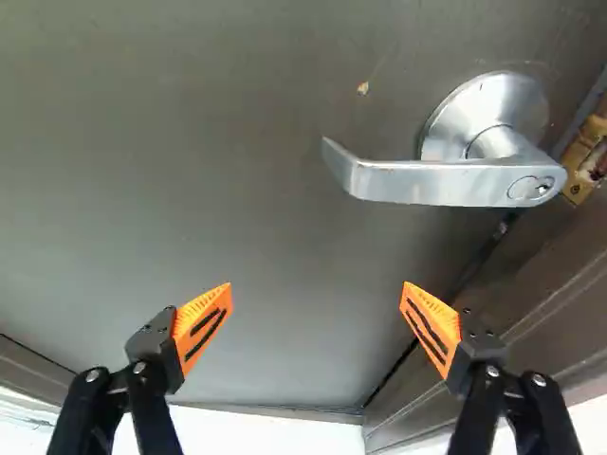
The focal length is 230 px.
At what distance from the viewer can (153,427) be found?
0.081 metres

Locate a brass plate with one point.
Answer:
[585, 154]

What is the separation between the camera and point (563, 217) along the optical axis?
0.168 meters

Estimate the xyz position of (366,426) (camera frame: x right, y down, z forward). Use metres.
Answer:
(0.177, 0.614, 0.724)

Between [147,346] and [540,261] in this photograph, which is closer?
[147,346]

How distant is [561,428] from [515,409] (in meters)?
0.026

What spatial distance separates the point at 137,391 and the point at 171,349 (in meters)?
0.022

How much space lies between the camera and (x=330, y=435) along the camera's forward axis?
29.76 inches

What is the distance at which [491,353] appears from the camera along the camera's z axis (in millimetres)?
108

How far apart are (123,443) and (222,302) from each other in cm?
103.6

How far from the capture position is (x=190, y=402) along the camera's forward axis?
83.3cm

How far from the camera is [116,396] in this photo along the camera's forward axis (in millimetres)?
101

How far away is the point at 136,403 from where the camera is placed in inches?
3.53

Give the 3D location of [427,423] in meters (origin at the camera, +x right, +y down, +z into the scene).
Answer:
(0.196, 0.318, 0.379)

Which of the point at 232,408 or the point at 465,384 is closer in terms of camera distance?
the point at 465,384

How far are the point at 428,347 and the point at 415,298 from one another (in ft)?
0.103

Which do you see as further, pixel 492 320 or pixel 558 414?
pixel 492 320

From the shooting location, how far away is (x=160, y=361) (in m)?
0.109

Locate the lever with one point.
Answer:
[436, 182]
